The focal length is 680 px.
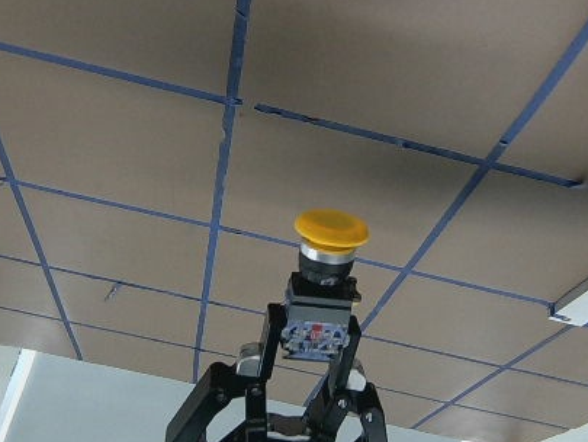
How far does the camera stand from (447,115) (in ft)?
1.860

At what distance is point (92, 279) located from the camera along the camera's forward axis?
1012mm

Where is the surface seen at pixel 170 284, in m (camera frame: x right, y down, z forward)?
(-0.179, 0.092, 0.982)

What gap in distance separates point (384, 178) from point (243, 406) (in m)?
0.311

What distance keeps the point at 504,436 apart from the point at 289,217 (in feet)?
2.985

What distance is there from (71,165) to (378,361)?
2.023 feet

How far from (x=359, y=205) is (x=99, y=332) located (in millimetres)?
695

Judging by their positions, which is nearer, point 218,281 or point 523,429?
point 218,281

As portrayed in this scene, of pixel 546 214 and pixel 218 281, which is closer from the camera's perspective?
pixel 546 214

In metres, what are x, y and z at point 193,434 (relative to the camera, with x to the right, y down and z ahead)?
(-0.062, 0.132, 0.418)

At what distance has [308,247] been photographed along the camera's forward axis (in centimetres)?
39.1

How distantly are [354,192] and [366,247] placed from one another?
118mm

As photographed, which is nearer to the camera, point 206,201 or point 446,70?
point 446,70

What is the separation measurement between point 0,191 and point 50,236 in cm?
10.8

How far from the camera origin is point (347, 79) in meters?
0.548

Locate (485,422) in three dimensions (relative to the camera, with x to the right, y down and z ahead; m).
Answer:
(0.381, 0.400, 1.334)

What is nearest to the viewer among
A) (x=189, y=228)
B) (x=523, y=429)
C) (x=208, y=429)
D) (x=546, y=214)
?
(x=208, y=429)

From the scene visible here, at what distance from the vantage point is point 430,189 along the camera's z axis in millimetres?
665

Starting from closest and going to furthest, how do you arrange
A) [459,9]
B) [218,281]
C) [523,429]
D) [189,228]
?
[459,9] < [189,228] < [218,281] < [523,429]

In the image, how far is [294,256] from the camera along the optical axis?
0.839 m

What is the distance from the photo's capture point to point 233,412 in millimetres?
423

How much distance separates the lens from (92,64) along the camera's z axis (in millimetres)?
587

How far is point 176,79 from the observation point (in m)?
0.584
